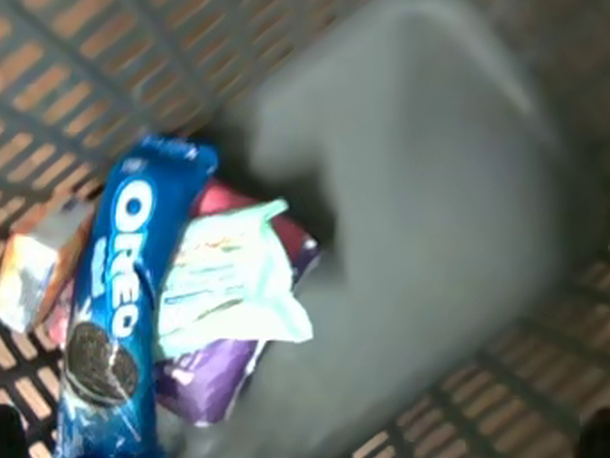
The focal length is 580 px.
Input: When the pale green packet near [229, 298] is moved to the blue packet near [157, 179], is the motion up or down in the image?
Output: Up
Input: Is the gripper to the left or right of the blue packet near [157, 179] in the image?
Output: Right
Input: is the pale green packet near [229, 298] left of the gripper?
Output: Yes
